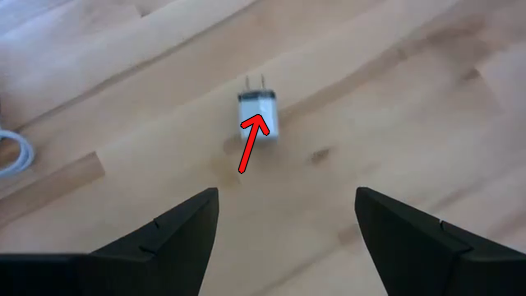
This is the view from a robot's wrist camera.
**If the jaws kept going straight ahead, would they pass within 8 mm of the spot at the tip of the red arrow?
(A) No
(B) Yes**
(A)

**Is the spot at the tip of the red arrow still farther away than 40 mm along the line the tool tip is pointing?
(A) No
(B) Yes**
(B)

